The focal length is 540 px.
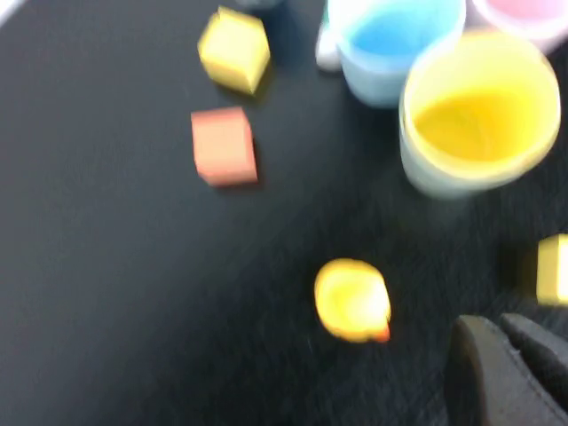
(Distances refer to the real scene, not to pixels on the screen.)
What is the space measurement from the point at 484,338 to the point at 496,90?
0.260 meters

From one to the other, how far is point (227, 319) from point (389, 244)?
0.409 feet

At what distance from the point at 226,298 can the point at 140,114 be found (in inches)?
6.57

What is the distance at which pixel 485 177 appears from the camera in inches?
11.44

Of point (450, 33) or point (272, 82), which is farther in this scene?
point (272, 82)

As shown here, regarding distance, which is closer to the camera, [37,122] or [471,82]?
[471,82]

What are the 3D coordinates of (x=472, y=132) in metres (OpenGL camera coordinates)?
(0.127, 0.059, -0.372)

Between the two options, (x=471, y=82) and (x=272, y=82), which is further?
(x=272, y=82)

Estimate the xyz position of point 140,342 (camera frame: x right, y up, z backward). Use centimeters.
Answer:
(-10.3, -8.8, -38.3)

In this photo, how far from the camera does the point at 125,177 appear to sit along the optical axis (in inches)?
16.52

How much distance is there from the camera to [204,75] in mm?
436

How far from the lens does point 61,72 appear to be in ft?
1.487

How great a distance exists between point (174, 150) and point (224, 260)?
0.099 metres

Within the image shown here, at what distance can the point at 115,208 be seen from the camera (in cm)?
41.3

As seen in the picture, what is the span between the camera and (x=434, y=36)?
35.7 cm

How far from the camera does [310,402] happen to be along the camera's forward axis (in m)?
0.356

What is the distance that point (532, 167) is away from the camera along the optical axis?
0.379 meters

